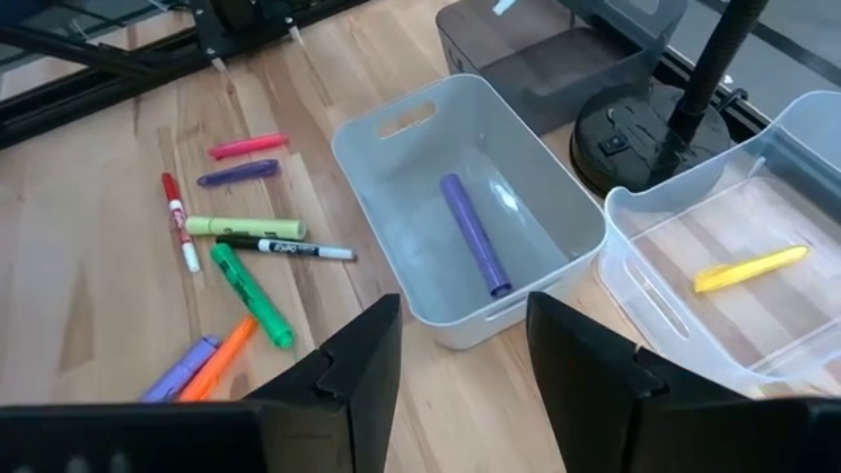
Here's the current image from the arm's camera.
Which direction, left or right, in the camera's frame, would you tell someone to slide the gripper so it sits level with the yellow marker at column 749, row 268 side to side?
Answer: right
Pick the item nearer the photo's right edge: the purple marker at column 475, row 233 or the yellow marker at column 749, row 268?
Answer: the yellow marker
